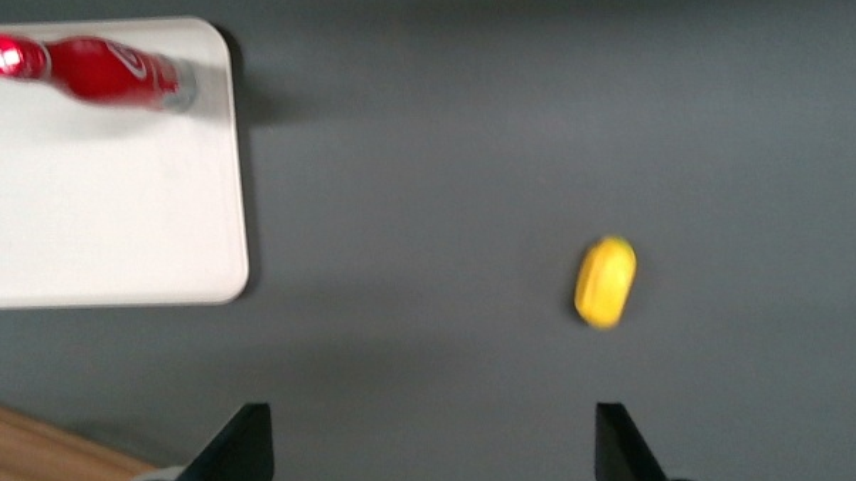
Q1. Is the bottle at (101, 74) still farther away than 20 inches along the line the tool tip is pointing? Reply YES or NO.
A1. NO.

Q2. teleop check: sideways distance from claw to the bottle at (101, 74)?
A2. 9.9 inches left to line up with the bottle at (101, 74).

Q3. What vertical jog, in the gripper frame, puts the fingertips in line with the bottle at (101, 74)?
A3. Around 5.1 inches up, I think.

